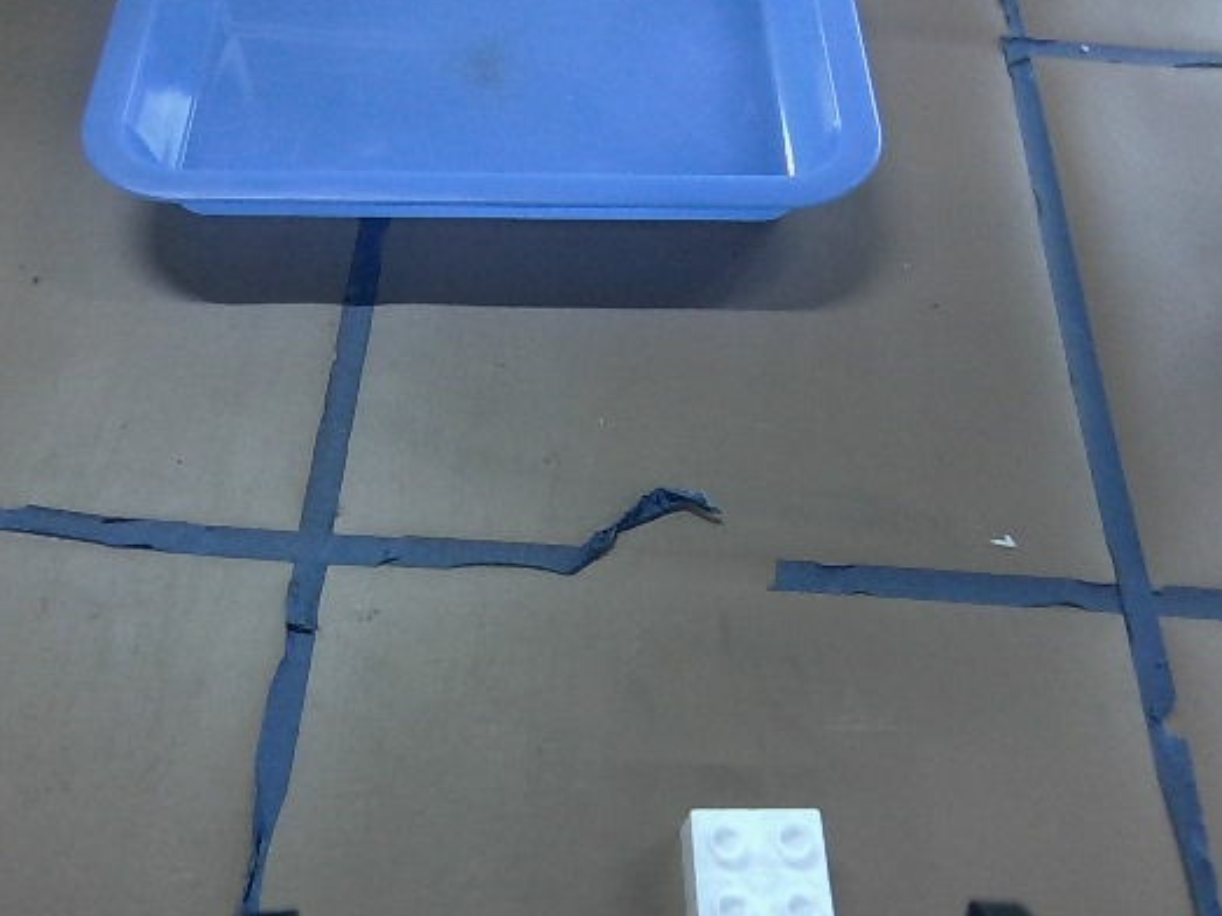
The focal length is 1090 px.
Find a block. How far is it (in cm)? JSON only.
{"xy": [758, 884], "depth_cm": 25.0}
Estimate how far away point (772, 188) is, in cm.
33.9
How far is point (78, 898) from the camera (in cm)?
26.7
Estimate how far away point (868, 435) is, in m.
0.335
